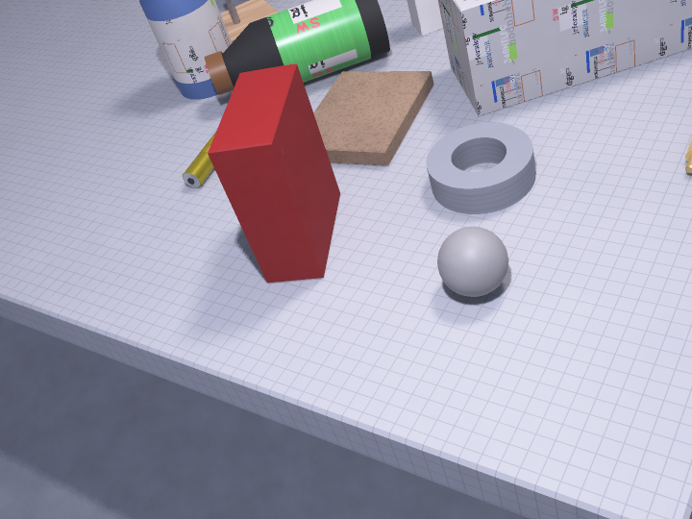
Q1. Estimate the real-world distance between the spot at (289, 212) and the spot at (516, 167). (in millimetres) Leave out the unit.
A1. 130

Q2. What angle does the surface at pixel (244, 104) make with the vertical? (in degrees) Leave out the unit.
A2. 90

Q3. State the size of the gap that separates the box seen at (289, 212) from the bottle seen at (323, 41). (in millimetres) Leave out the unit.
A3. 119

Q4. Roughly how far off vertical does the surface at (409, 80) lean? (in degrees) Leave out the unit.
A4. 90

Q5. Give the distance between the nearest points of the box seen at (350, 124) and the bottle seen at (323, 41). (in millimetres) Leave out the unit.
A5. 8

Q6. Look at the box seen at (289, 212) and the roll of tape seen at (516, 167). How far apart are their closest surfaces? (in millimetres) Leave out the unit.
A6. 58

